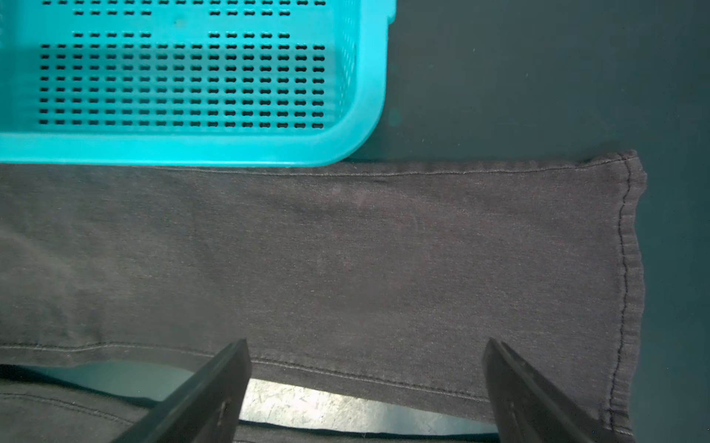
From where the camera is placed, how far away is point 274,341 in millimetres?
217

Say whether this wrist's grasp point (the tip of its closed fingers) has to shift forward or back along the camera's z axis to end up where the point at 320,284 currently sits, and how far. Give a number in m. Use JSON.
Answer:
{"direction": "forward", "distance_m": 0.120}

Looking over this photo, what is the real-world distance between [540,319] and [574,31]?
0.23m

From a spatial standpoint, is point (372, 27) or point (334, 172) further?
point (334, 172)

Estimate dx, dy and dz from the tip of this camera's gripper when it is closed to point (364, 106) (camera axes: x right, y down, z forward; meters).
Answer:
(0.003, -0.098, 0.017)

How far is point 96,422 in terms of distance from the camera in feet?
0.72

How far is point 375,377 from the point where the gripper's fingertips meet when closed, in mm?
142

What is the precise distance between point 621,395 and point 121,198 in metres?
0.46

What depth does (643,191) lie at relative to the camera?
20.5cm

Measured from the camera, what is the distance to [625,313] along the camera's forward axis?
0.20m

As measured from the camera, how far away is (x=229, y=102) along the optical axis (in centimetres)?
22.1

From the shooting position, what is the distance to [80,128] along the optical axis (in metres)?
0.22

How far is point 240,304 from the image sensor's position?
8.57 inches

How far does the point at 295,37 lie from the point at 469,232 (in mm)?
219

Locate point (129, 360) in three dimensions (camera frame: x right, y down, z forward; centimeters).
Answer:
(-20.4, 11.8, 22.2)

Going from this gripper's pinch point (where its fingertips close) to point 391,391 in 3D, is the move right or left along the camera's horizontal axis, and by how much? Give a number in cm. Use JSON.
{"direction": "right", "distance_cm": 2.9}

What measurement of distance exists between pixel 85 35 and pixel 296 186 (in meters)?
0.23

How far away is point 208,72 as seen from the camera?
22.0 cm

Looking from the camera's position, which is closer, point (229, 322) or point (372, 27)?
point (372, 27)

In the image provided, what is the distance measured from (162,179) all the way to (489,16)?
0.32m

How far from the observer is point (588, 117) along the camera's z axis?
0.21 meters

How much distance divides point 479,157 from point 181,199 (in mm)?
263

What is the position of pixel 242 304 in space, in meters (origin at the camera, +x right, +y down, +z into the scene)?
(-0.100, 0.071, 0.218)

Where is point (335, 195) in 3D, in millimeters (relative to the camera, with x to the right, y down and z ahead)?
(-18, -19, 215)

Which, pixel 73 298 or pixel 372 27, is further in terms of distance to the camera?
pixel 73 298
